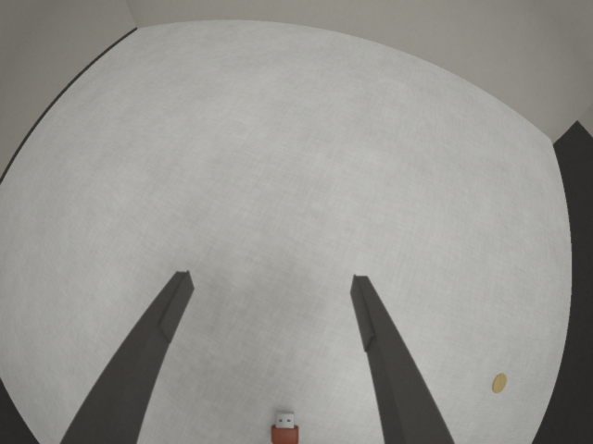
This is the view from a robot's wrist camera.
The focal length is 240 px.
So how far away from us is the plug near (284, 429) in this picture? -> 4.5 inches
How far off is the coin near (498, 383) from whoever took this picture? -> 4.7 inches
I'm checking: pixel (395, 45) further than 8 inches from the camera? Reply YES or NO. -> YES
Say the depth of pixel (205, 104). -> 9.1 inches
Pixel (219, 74) is how far from the camera? -> 10.0 inches
If I'm looking through this camera, how far away is pixel (114, 188)? -> 7.6 inches
Calculate the distance from pixel (205, 104) to the plug near (284, 429). -> 12.0 inches
In this picture, how far from the camera is pixel (286, 114)? -> 8.7 inches
